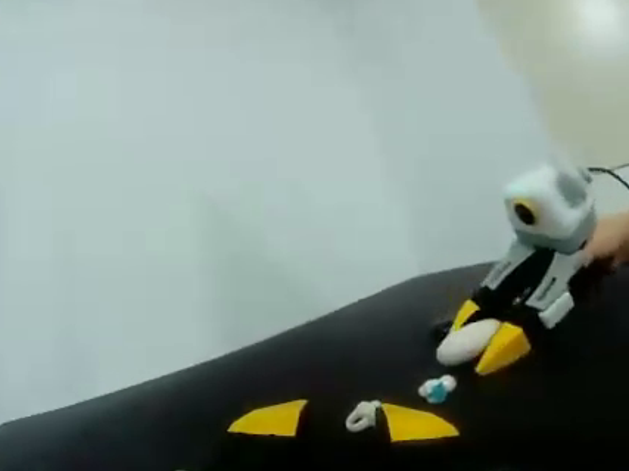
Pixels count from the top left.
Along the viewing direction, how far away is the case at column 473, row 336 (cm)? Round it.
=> 22 cm.
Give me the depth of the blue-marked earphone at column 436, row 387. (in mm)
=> 185 mm.
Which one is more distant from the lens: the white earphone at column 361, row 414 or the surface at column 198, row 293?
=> The surface at column 198, row 293.
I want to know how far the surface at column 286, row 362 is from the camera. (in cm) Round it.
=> 40 cm.
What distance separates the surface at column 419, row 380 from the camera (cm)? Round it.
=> 23 cm.
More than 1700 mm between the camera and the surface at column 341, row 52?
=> No.
